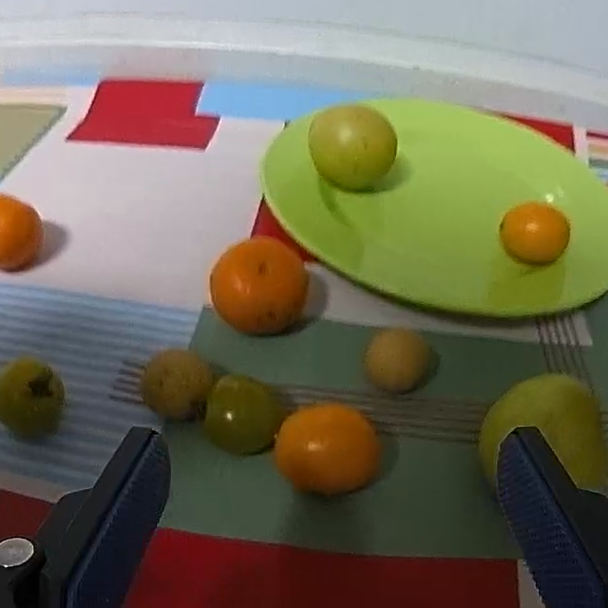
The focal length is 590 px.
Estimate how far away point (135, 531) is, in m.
0.093
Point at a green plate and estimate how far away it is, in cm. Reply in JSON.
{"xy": [422, 237], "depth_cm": 31.4}
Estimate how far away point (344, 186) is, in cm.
33.3
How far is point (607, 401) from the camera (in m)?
0.241
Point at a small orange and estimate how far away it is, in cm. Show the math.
Location: (327, 451)
Endpoints: (275, 449), (381, 449)
Apparent span = 381 − 275 = 106 px
Actual span ≈ 3.5 cm
Distance from the camera = focal length × actual span / apparent span = 590 × 3.5 / 106 = 19.5 cm
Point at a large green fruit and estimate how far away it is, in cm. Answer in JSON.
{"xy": [554, 404], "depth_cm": 18.1}
